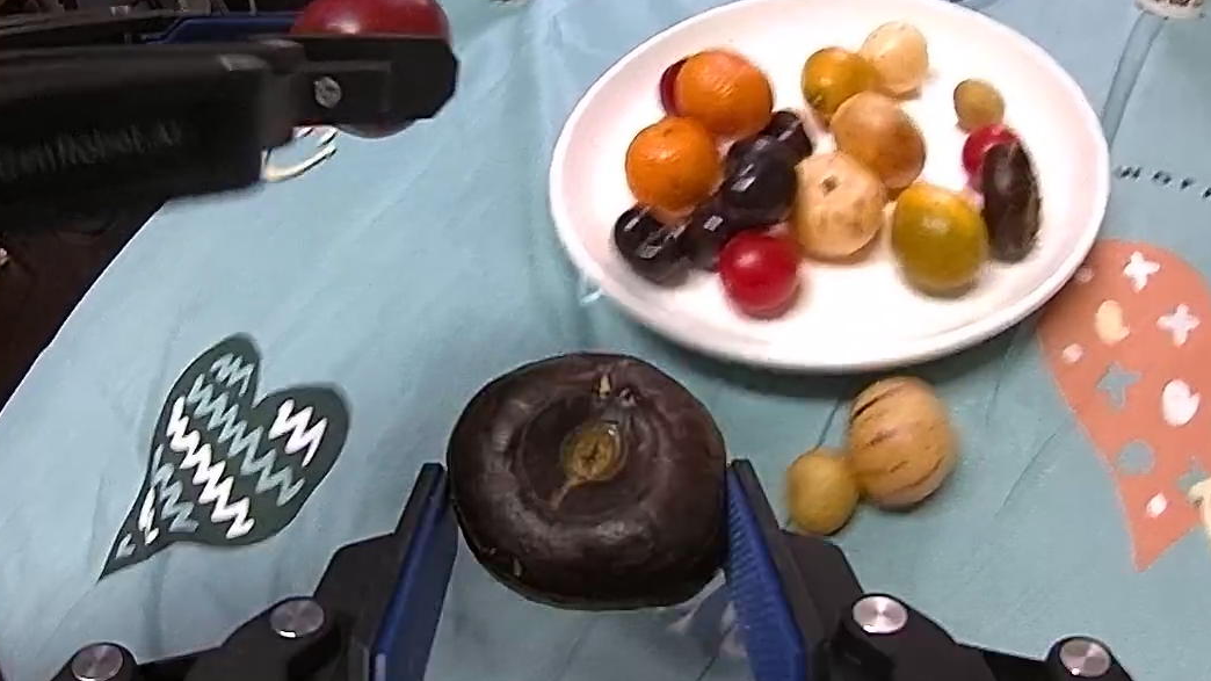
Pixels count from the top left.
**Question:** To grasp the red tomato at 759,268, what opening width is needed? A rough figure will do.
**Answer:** 30 mm

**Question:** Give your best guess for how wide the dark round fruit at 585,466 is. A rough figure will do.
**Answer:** 45 mm

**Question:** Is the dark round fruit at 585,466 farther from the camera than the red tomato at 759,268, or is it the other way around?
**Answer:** The red tomato

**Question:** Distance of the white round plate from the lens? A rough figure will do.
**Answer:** 265 mm

